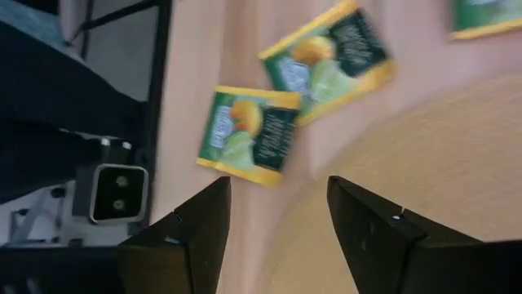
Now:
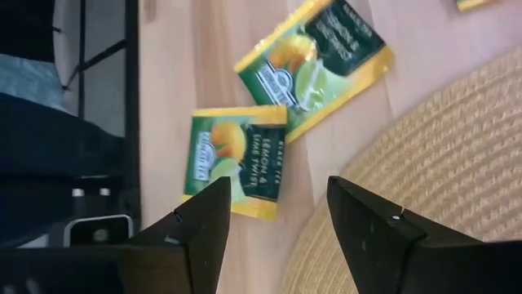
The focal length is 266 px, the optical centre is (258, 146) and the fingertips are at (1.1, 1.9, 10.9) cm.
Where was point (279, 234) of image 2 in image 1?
[278, 199]
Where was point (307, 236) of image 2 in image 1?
[302, 206]
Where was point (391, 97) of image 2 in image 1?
[389, 101]
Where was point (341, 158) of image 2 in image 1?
[340, 143]
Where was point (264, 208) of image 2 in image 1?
[268, 176]
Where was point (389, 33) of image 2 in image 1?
[397, 49]
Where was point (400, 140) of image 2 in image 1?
[394, 136]
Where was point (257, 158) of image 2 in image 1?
[268, 135]
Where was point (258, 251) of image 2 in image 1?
[258, 214]
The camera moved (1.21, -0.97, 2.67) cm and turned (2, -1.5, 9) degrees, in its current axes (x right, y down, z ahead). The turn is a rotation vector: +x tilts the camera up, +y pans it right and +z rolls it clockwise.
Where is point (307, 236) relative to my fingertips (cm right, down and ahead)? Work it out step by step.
Match in image 1: (302, 206)
Lens distortion: small
With the camera's turn undone = (302, 206) rotated by (-2, 1.5, -9) degrees = (319, 208)
Shift in y = 208 - 236 = -28 px
Pixels from centre = 208 - 146 = 62 px
Depth = (focal length * move down - pixels from centre * move ahead) / shift = (266 * (-0.97) - 62 * 2.67) / (-28) = (-258.02 - 165.54) / (-28) = -423.56 / (-28) = 15.1 cm
Right of the camera = (x - centre x) * depth / focal length = (307 - 258) * 15.1 / 266 = 2.8 cm
Down from the camera = (y - centre y) * depth / focal length = (236 - 146) * 15.1 / 266 = 5.1 cm
From the fingertips = (right, down, depth) - fingertips = (2.8, 5.1, 15.1) - (1.1, 1.9, 10.9) = (1.7, 3.2, 4.2) cm
Is that point where the fingertips would close? no
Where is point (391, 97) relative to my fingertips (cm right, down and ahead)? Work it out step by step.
Match in image 1: (389, 101)
Lens distortion: small
With the camera's turn undone = (389, 101) rotated by (-2, 1.5, -9) degrees = (389, 89)
Shift in y = 89 - 97 = -8 px, too small to triangulate
Depth by eye ~ 13.1 cm
Right of the camera = (x - centre x) * depth / focal length = (391 - 258) * 13.1 / 266 = 6.5 cm
Down from the camera = (y - centre y) * depth / focal length = (97 - 146) * 13.1 / 266 = -2.4 cm
From the fingertips = (right, down, depth) - fingertips = (6.5, -2.4, 13.1) - (1.1, 1.9, 10.9) = (5.4, -4.3, 2.2) cm
Is that point where the fingertips would close? no
